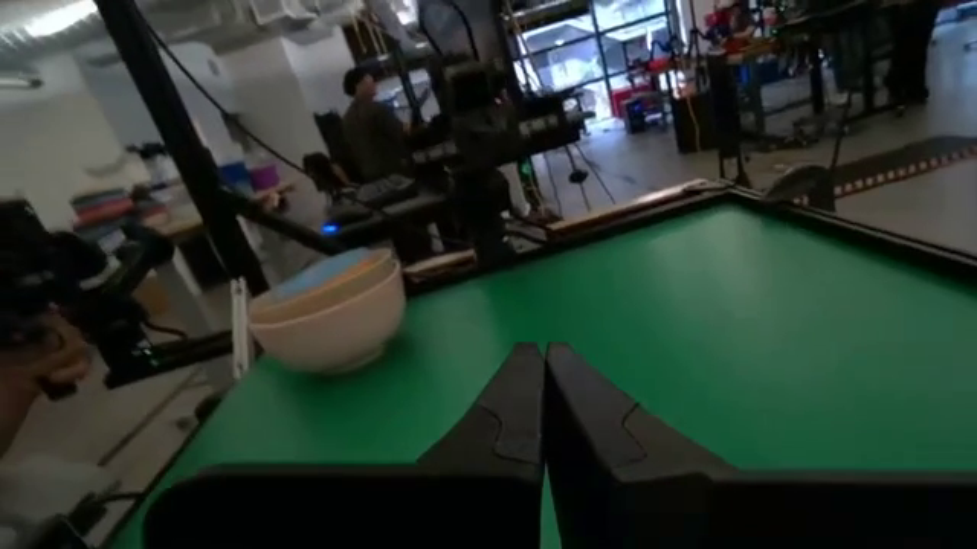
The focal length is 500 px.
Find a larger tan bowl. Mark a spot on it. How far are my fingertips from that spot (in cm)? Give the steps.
Where the fingertips would meet: at (539, 361), depth ≈ 10.9 cm
Larger tan bowl: at (330, 342), depth ≈ 50.6 cm
Forward = object depth − fingertip depth = 50.6 − 10.9 = 39.7 cm
Right of the fingertips ≈ -17.5 cm
Down from the fingertips ≈ 4.9 cm
Distance = √(forward² + right² + down²) = √(39.7² + (-17.5)² + 4.9²) = 43.7 cm
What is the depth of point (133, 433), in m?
2.331
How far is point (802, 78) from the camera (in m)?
3.948
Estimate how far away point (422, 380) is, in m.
0.492
